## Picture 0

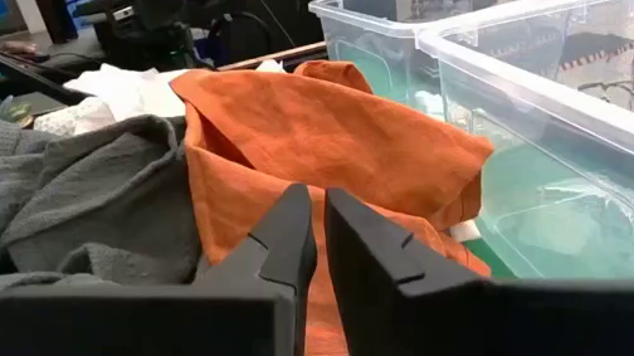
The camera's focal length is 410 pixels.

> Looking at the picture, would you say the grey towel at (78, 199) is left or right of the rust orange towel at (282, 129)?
Left.
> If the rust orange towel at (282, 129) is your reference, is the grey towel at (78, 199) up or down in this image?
Down.
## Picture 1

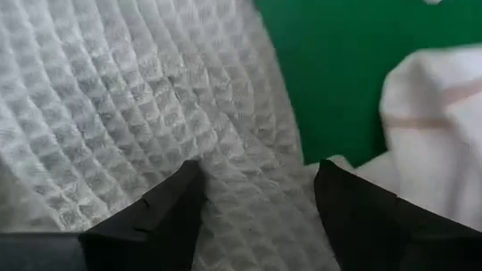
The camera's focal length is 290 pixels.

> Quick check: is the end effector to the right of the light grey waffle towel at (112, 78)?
Yep.
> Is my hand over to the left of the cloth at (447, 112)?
Yep.
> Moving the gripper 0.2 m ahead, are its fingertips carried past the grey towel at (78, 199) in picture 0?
Yep.
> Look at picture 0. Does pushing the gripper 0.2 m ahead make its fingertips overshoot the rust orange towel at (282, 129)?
Yep.
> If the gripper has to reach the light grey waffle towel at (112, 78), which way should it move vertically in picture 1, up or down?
Up.
